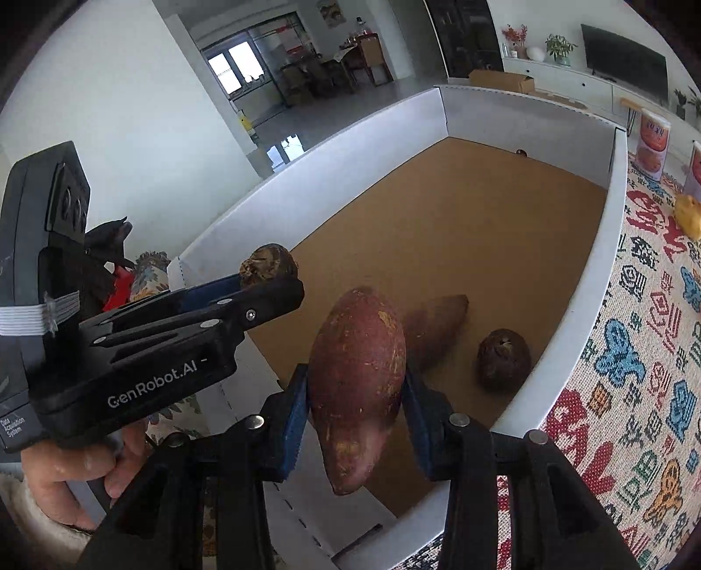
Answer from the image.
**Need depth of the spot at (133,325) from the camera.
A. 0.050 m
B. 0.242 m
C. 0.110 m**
C

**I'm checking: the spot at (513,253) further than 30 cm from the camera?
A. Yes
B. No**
B

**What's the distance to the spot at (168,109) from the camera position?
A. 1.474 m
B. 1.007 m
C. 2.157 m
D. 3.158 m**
B

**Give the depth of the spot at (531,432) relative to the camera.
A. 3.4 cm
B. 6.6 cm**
B

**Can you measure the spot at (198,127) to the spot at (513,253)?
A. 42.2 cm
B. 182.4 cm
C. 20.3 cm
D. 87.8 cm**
B

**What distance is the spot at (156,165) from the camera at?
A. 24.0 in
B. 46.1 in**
B

